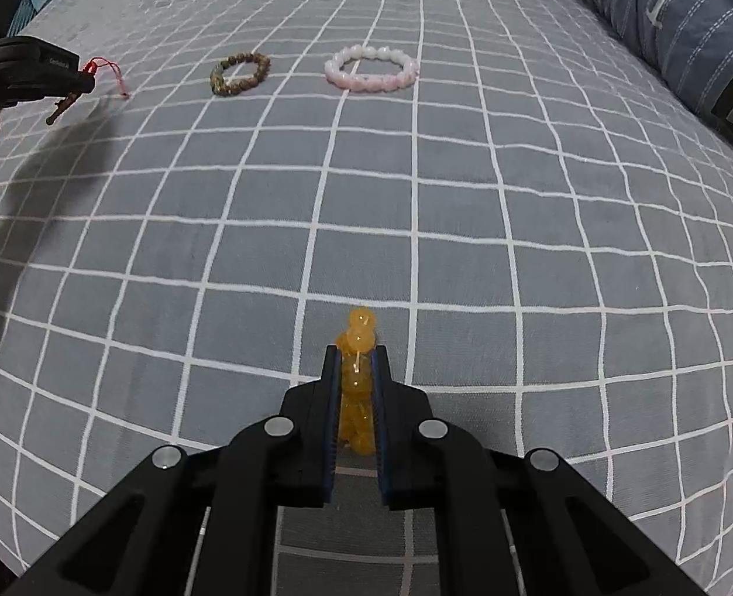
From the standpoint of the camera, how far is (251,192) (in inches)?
7.21

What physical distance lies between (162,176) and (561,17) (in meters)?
0.578

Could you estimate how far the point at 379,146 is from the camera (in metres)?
0.199

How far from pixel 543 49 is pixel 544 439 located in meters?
0.376

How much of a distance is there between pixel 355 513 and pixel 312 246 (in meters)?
0.121

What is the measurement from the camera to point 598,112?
22.4 cm

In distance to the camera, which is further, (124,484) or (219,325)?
(219,325)

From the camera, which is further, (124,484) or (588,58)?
(588,58)

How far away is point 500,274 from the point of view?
0.544 ft

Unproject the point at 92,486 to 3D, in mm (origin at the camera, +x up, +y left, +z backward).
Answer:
(-90, 124, -112)

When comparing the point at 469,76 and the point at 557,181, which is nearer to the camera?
the point at 557,181

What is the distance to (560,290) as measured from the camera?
0.531ft

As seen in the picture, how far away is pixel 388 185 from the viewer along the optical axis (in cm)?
18.7

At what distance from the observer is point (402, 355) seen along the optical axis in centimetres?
15.0

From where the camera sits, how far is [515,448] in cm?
13.3

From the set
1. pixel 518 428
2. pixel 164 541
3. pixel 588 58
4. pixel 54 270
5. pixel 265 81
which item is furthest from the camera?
pixel 588 58

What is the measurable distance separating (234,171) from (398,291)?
11.8 cm

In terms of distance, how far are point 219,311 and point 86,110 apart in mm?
278

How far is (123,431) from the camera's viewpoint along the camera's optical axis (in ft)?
0.422

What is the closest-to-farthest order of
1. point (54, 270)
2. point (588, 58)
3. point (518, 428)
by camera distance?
point (518, 428) → point (54, 270) → point (588, 58)

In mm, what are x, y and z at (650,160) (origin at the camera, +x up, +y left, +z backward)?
(100, -221, -198)

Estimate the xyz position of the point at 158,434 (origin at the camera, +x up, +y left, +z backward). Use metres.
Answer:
(-0.062, 0.090, -0.131)

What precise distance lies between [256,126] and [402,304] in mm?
150
